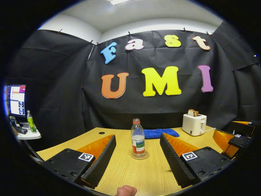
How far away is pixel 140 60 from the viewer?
2.589 ft

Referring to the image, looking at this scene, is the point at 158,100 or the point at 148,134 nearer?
the point at 148,134

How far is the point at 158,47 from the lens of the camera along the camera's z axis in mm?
731

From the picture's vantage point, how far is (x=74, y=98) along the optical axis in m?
0.796

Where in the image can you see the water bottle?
(138, 138)

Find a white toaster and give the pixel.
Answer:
(194,124)

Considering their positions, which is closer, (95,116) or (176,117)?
(176,117)

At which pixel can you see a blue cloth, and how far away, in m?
(158, 133), 0.555 m

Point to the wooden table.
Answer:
[145,174]

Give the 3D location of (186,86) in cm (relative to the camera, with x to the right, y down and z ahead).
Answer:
(48.6, -11.7, 65.4)

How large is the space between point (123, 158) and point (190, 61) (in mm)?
1034

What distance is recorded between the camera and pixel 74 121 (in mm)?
747

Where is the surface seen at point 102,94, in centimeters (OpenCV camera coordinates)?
(-27.9, -4.1, 84.1)

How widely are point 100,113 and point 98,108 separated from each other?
0.200 feet

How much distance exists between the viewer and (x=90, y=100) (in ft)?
2.853

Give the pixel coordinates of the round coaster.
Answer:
(140, 156)

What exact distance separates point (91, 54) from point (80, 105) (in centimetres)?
78.8

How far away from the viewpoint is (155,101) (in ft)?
2.347

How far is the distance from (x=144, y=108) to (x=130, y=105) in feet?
0.404

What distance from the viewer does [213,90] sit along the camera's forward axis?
0.527m

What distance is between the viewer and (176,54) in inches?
26.76
